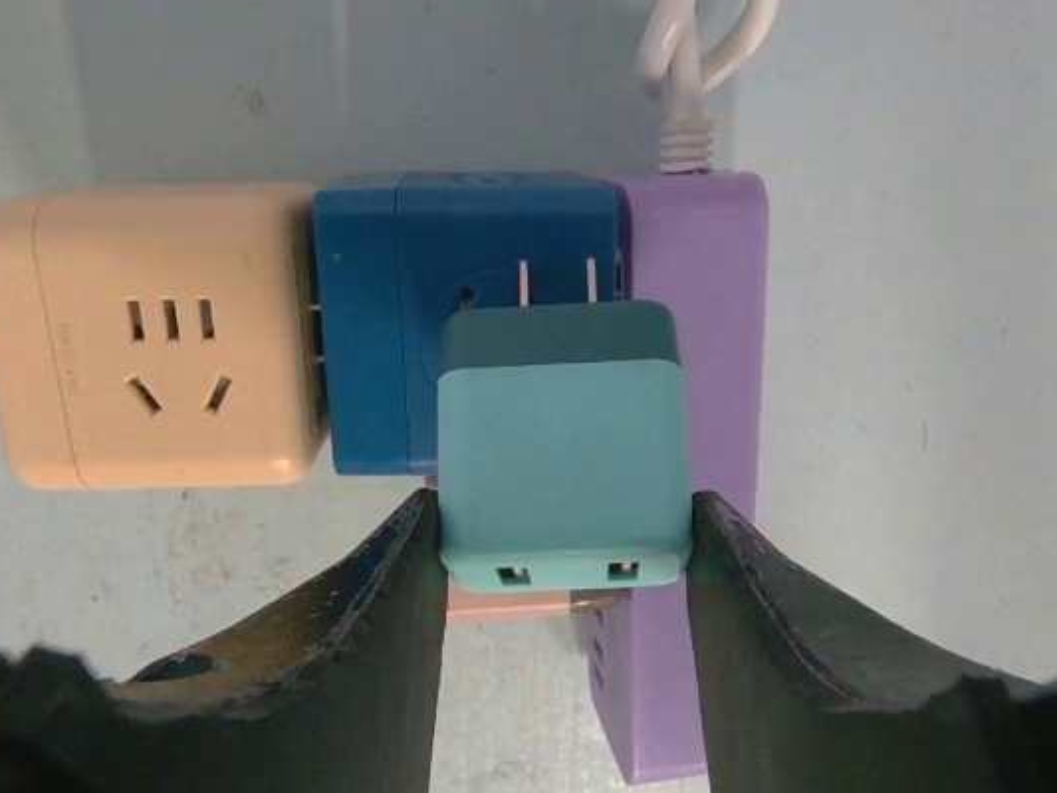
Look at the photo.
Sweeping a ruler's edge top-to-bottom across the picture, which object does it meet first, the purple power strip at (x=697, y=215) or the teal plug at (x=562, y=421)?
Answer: the purple power strip
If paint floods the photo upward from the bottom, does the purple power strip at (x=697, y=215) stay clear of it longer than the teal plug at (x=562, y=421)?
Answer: yes
